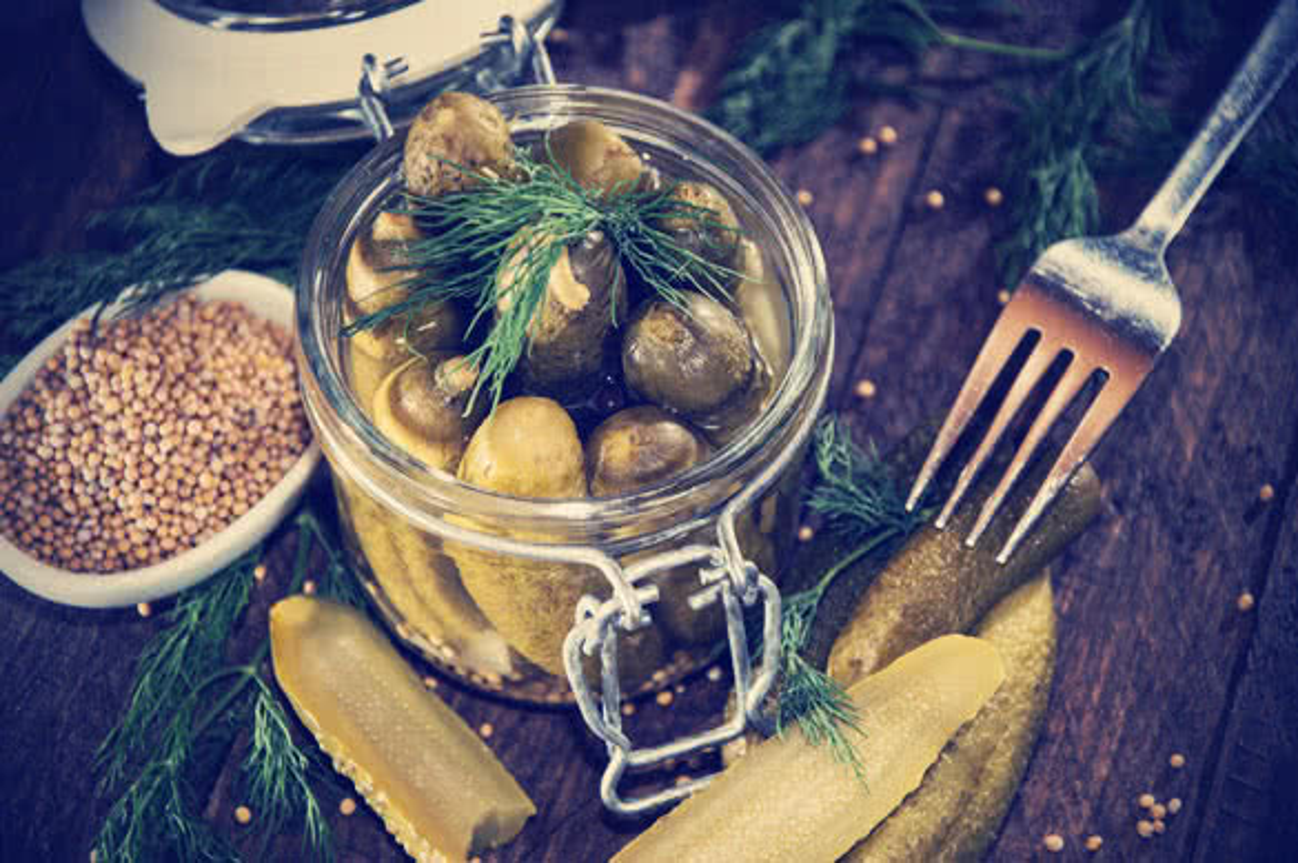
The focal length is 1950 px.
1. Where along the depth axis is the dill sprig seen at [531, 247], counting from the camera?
About 28.7 centimetres
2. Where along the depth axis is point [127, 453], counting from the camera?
About 34.8 centimetres
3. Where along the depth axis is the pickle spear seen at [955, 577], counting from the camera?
About 33.3 centimetres
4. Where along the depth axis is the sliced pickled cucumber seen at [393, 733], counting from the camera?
About 32.4 centimetres
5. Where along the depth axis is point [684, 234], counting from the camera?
About 30.0 centimetres
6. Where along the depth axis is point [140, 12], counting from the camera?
About 36.3 centimetres
